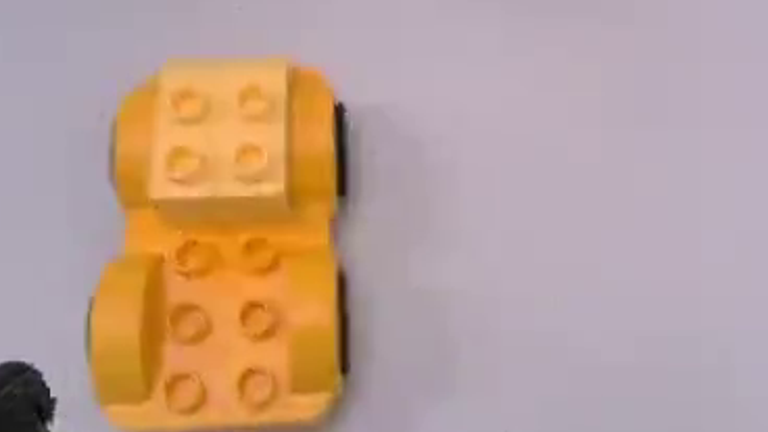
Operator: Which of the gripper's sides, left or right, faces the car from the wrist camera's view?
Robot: Left.
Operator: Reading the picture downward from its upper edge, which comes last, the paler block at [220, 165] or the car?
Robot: The car.
